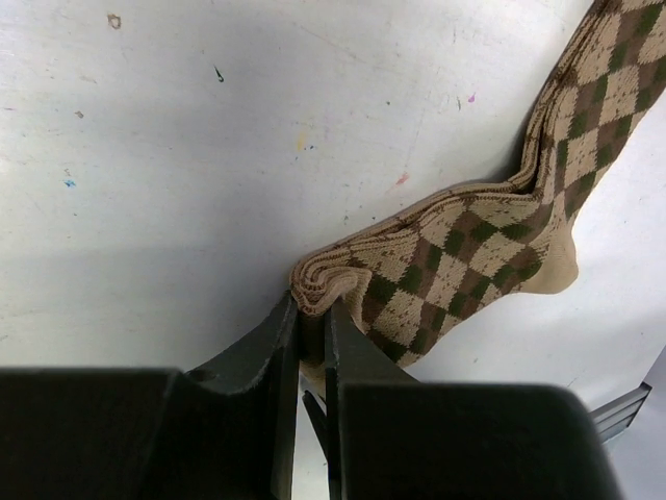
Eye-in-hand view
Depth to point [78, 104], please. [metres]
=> 0.096
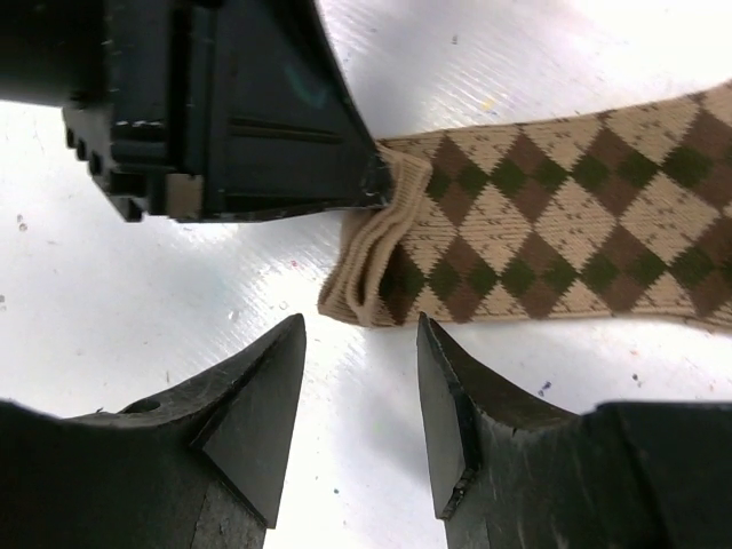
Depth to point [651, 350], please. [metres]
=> 0.169
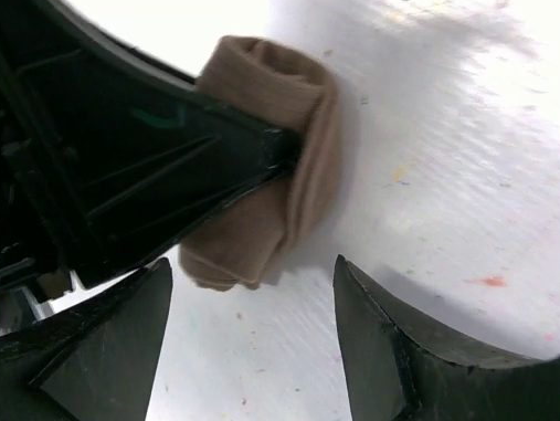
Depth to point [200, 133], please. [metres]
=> 0.134
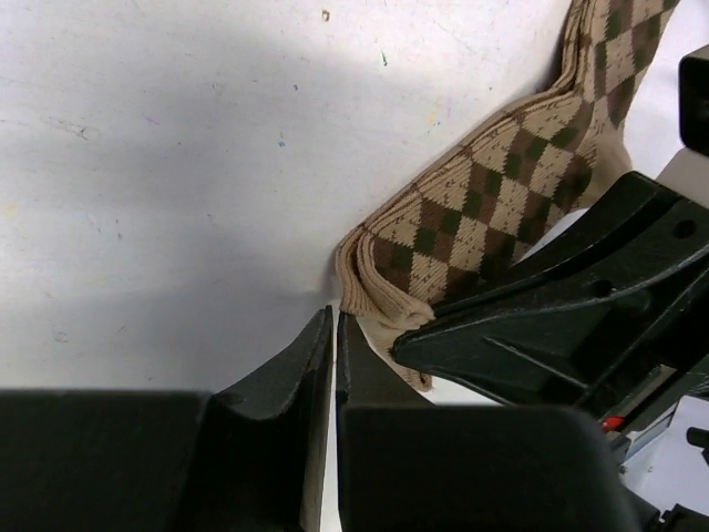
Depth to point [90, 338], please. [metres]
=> 0.121
